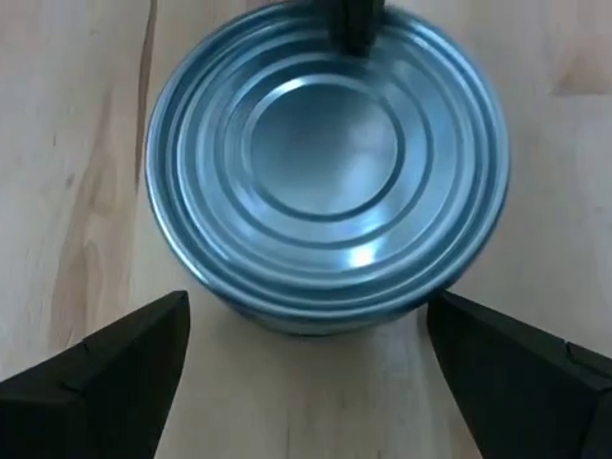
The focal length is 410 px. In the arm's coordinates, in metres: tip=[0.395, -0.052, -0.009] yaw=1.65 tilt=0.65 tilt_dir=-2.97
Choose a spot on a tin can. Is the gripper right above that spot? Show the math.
Tin can: pixel (328, 161)
Spot straight below the gripper: (312, 305)
Error right in the picture ≈ 0.003 m
Error up in the picture ≈ 0.029 m
Picture right, in the arm's axes = (cos(yaw), sin(yaw)) = (cos(1.65), sin(1.65)) = (-0.079, 0.997)
Picture up, in the arm's axes = (-sin(yaw), cos(yaw)) = (-0.997, -0.079)
Move = error right * picture right + error up * picture up = 0.003 * (-0.079, 0.997) + 0.029 * (-0.997, -0.079) = (-0.029, 0.001) m
Target = tip + move = (0.395, -0.052) + (-0.029, 0.001) = (0.366, -0.051) m
Length of the move = sqrt((-0.029)^2 + 0.001^2) = 0.029 m
Lined up (within 0.02 m)? 0.029 >= 0.02, so no
